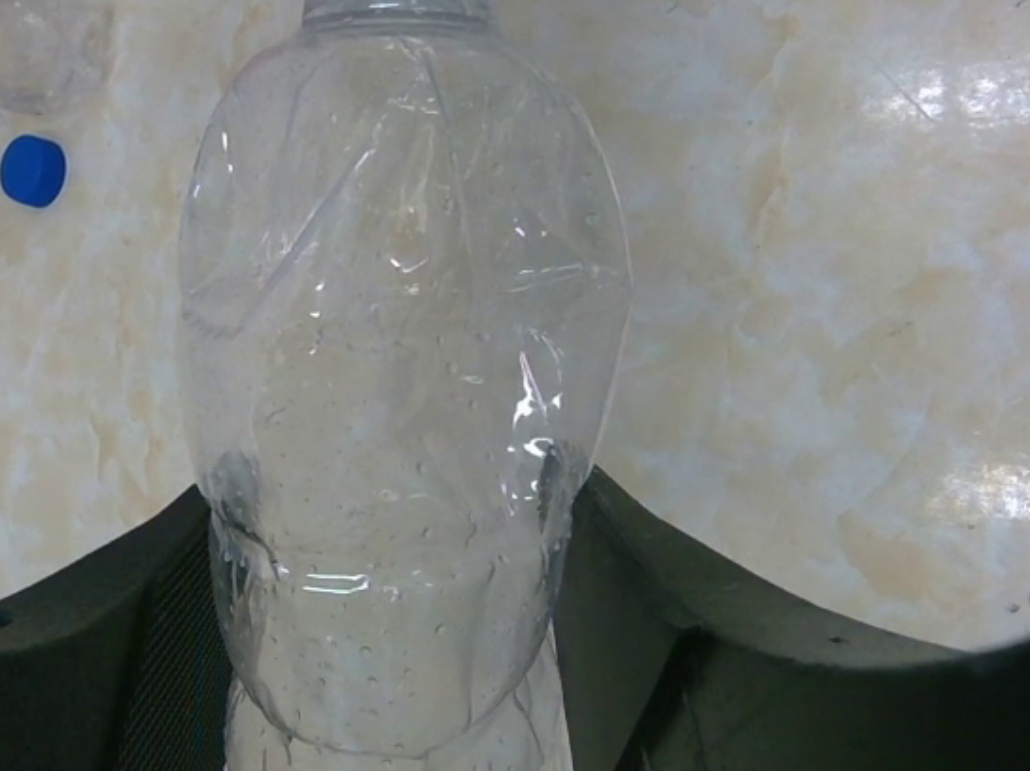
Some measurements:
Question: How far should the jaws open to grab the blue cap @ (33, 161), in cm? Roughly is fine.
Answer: 3 cm

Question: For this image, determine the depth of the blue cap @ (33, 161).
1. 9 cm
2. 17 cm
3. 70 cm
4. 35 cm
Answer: 4

